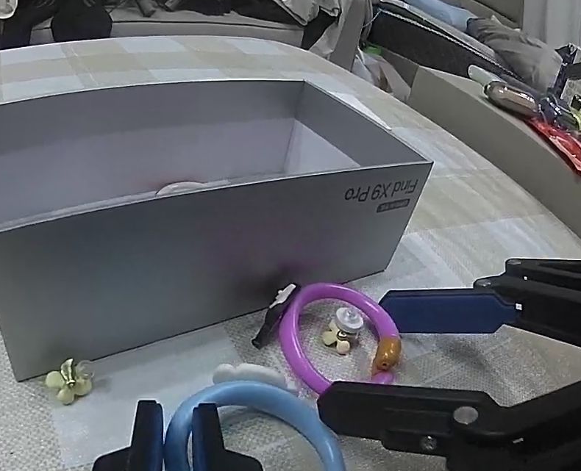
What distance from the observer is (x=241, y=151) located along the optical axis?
254 millimetres

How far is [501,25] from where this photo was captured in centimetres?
181.3

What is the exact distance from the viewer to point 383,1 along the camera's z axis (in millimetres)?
2063

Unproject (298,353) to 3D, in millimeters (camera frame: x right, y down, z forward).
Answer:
(3, 41, 157)

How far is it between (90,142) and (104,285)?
0.098 m

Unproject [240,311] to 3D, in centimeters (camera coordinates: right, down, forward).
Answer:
(-2.0, 3.0, 17.7)

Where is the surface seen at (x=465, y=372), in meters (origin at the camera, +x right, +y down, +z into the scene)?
(0.083, 0.058, 0.190)

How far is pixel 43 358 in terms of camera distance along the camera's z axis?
0.415ft

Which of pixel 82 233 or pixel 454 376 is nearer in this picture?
pixel 82 233

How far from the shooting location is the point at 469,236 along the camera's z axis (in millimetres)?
294

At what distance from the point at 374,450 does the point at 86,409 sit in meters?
0.100

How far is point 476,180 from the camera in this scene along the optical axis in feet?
1.270

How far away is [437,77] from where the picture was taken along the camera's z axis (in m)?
0.510

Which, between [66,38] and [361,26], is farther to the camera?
[361,26]

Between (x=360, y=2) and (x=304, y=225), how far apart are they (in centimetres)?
149.5

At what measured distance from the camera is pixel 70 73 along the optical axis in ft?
1.242

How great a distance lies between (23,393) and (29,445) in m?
0.021

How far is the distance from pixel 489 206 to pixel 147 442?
0.332 metres

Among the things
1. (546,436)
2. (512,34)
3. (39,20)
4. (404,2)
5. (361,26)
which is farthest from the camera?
(404,2)

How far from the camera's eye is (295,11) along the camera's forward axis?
4.450 feet

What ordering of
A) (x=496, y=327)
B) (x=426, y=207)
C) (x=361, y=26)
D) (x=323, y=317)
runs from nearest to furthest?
(x=496, y=327)
(x=323, y=317)
(x=426, y=207)
(x=361, y=26)

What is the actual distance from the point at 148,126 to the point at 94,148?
2.8cm

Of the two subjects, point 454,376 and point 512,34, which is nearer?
point 454,376
